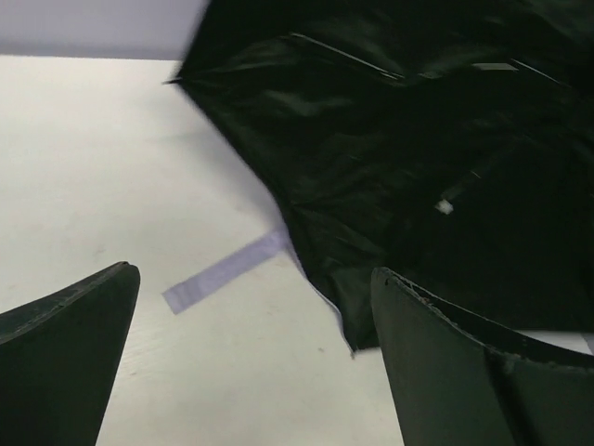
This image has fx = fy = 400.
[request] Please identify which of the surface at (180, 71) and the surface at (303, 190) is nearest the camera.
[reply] I'd say the surface at (180, 71).
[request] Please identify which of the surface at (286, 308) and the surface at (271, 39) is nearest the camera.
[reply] I'd say the surface at (271, 39).
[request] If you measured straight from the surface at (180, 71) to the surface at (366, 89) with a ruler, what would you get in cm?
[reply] It comes to 21.0 centimeters.
